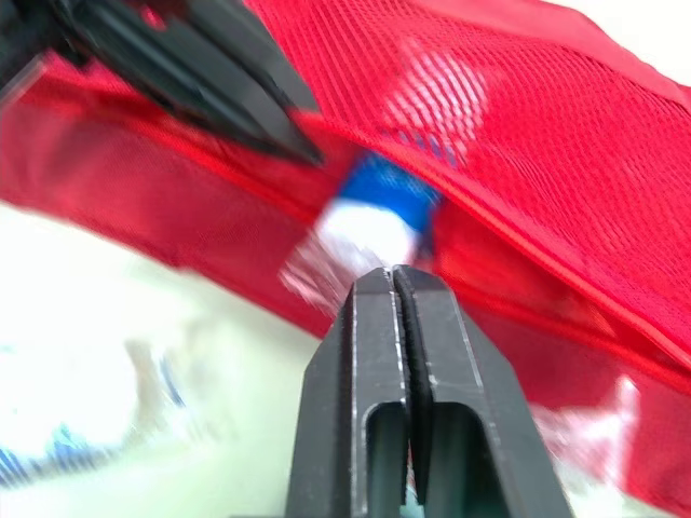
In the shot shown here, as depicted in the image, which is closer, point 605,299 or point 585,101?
point 605,299

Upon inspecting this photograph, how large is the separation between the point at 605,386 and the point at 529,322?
0.087 ft

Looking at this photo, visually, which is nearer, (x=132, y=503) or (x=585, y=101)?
(x=132, y=503)

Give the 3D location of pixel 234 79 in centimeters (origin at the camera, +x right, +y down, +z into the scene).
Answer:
(-3.0, -4.9, 11.2)

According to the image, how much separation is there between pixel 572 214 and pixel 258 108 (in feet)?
0.329

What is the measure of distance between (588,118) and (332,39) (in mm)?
96

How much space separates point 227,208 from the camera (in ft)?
0.458

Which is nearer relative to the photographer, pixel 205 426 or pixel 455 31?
pixel 205 426

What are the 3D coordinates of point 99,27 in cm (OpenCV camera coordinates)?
(-6.0, -5.7, 10.1)

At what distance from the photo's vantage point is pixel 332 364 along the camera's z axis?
0.064m

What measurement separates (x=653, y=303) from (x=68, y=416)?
16.8 cm

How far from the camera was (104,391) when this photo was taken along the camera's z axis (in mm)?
118

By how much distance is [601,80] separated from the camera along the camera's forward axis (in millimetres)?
154

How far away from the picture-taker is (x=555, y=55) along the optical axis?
155mm

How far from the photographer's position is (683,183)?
0.142 m

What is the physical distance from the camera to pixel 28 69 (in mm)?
110

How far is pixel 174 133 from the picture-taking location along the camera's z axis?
0.454 ft

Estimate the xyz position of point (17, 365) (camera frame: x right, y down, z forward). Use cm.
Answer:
(-9.4, 3.0, 11.8)

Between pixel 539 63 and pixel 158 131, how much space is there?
0.452 ft

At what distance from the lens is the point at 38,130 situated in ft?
0.456
